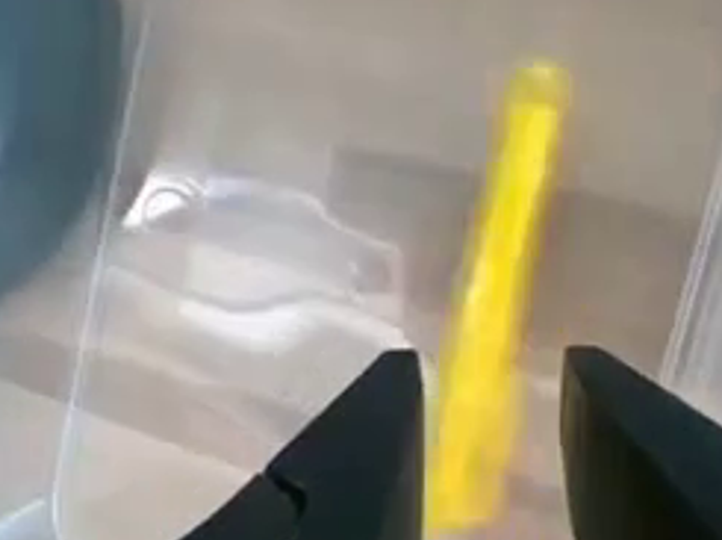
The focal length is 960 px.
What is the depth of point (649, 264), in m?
0.176
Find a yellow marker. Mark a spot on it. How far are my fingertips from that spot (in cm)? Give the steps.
Where the fingertips would meet: at (501, 385), depth ≈ 10.9 cm
Yellow marker: at (481, 402), depth ≈ 18.3 cm
Forward = object depth − fingertip depth = 18.3 − 10.9 = 7.4 cm
Right of the fingertips ≈ 0.4 cm
Down from the fingertips ≈ 1.6 cm
Straight-line distance = √(forward² + right² + down²) = √(7.4² + 0.4² + 1.6²) = 7.6 cm
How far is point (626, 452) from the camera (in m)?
0.080
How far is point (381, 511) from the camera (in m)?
0.069
